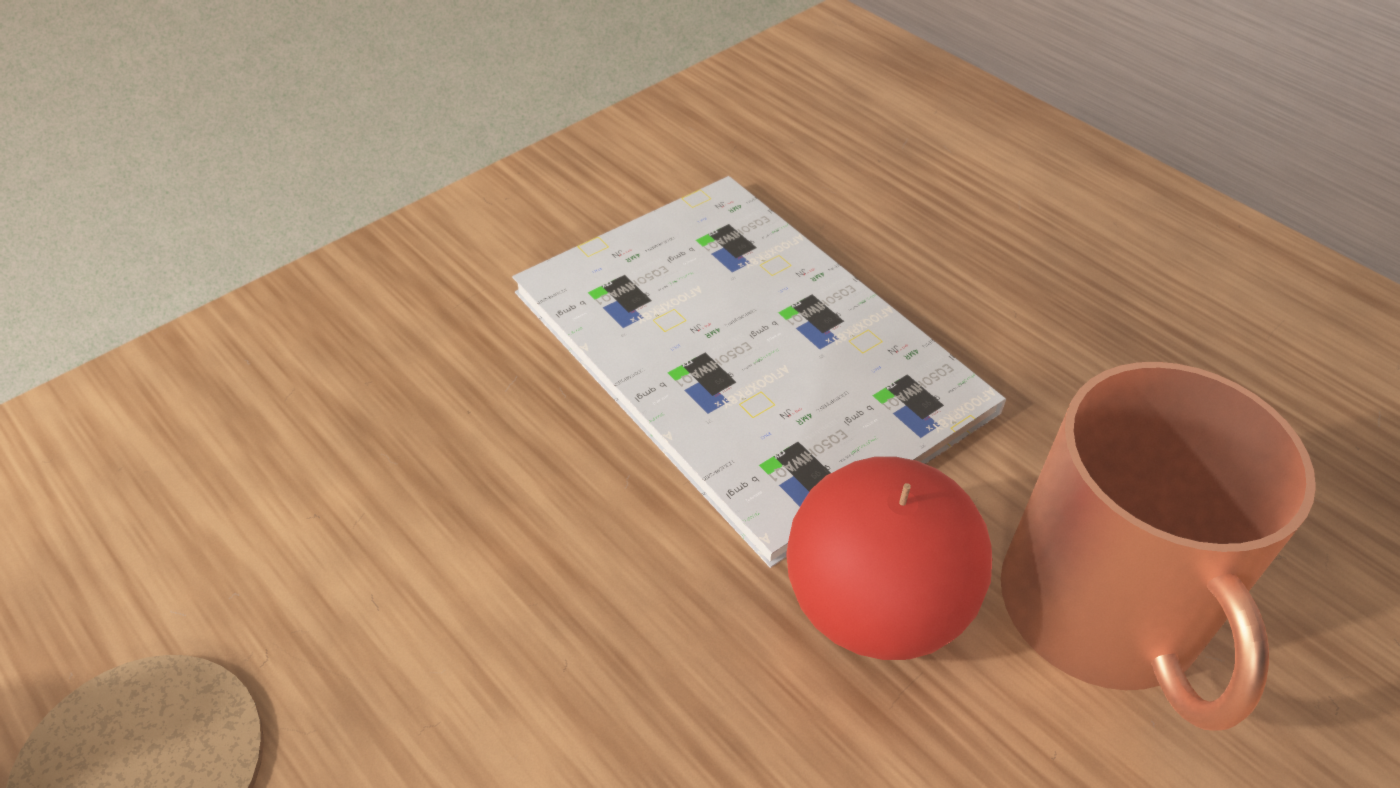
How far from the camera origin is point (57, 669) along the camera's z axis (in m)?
0.417

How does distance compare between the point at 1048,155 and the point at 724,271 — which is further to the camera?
the point at 1048,155

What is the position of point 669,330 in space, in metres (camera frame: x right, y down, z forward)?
(-0.015, -0.032, 0.528)

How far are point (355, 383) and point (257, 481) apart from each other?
0.221 feet

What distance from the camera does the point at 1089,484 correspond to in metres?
0.360

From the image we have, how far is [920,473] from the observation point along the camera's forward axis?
400 mm

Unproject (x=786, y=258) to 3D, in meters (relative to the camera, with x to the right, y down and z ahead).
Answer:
(0.046, -0.072, 0.565)

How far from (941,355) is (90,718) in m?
0.394

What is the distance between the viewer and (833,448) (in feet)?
1.577

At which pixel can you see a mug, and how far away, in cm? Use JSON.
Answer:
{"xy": [1137, 575], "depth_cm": 36.3}

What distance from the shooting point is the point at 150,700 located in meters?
0.405

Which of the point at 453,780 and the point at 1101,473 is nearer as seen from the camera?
the point at 453,780

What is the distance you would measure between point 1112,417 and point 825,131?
0.312 m

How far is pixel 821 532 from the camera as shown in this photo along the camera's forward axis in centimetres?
39.1

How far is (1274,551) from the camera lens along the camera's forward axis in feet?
1.158

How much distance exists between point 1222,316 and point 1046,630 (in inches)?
9.45

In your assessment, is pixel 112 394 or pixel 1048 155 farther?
pixel 1048 155

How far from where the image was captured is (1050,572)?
39.8 centimetres
